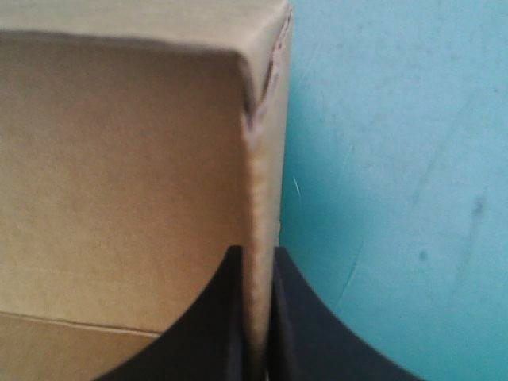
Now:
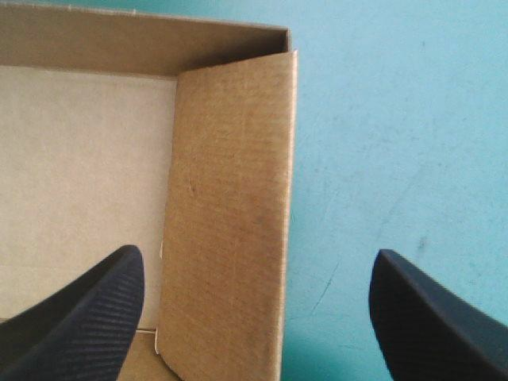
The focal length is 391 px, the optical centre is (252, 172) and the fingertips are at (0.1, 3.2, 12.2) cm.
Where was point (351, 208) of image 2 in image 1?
[374, 166]
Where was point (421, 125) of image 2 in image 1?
[462, 36]
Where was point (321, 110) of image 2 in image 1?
[321, 38]
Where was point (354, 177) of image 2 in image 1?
[374, 123]
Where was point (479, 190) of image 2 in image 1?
out of view
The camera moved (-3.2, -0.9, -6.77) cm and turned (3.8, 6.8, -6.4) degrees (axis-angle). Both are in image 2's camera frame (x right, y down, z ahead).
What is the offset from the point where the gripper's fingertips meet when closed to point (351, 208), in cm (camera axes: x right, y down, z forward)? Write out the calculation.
Match in image 1: (374, 166)
Lens distortion: small
Corrected for the turn = (374, 166) rotated by (-3.8, -6.8, 6.4) degrees = (323, 202)
Shift in x = 323 - 351 = -28 px
Pixels from centre = 323 - 252 = 71 px
Depth = (focal length * move right - pixels from centre * move ahead) / shift = (391 * (-3.2) - 71 * (-6.77)) / (-28) = (-1251.2 - (-480.67)) / (-28) = -770.53 / (-28) = 27.5 cm
Right of the camera = (x - centre x) * depth / focal length = (351 - 252) * 27.5 / 391 = 7.0 cm
Down from the camera = (y - centre y) * depth / focal length = (208 - 172) * 27.5 / 391 = 2.5 cm
From the fingertips = (right, down, depth) - fingertips = (7.0, 2.5, 27.5) - (0.1, 3.2, 12.2) = (6.9, -0.7, 15.3) cm
Between the fingers? no
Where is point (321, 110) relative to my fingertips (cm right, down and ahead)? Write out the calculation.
Match in image 1: (321, 38)
Lens distortion: small
Corrected for the turn = (321, 38) rotated by (-3.8, -6.8, 6.4) degrees = (286, 74)
Shift in y = 74 - 110 = -36 px
Pixels from centre = 74 - 172 = -98 px
Depth = (focal length * move down - pixels from centre * move ahead) / shift = (391 * (-0.9) - (-98) * (-6.77)) / (-36) = (-351.9 - 663.46) / (-36) = -1015.36 / (-36) = 28.2 cm
Right of the camera = (x - centre x) * depth / focal length = (321 - 252) * 28.2 / 391 = 5.0 cm
Down from the camera = (y - centre y) * depth / focal length = (110 - 172) * 28.2 / 391 = -4.5 cm
From the fingertips = (right, down, depth) - fingertips = (5.0, -4.5, 28.2) - (0.1, 3.2, 12.2) = (4.9, -7.7, 16.0) cm
Between the fingers? no
